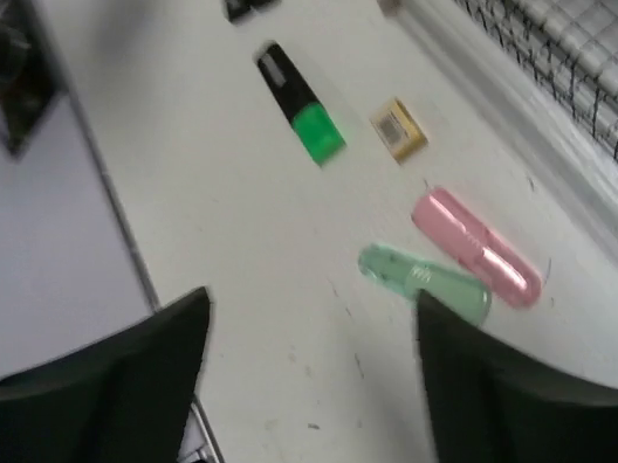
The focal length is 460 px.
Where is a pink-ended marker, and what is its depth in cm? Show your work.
Position in the image: (441, 218)
Endpoints: (420, 199), (535, 301)
Size in the image = √((535 - 420)² + (301 - 199)²) = 154 px
Physical size ≈ 8.6 cm
Depth = focal length · physical size / size in the image = 460 · 8.6 / 154 = 25.7 cm
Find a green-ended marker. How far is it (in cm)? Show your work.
Position in the image: (309, 118)
Endpoints: (283, 111), (313, 92)
Size in the image = √((313 - 283)² + (111 - 92)²) = 36 px
Physical size ≈ 2.6 cm
Depth = focal length · physical size / size in the image = 460 · 2.6 / 36 = 33.2 cm
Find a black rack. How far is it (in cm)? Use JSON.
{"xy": [608, 33], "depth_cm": 24.1}
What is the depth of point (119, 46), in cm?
45.7
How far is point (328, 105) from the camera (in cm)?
32.7
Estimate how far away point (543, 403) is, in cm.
6.0
